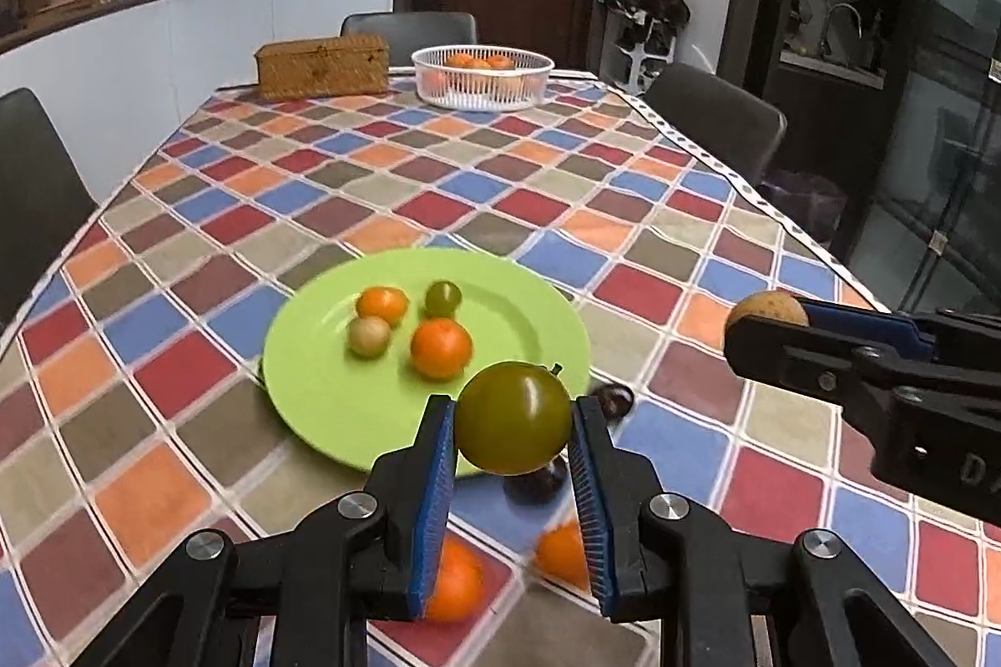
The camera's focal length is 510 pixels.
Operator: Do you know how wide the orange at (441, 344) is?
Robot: Maybe 0.04 meters.
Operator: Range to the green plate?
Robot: That's 0.29 meters.
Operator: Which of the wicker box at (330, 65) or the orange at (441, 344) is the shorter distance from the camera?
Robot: Pretty sure it's the orange.
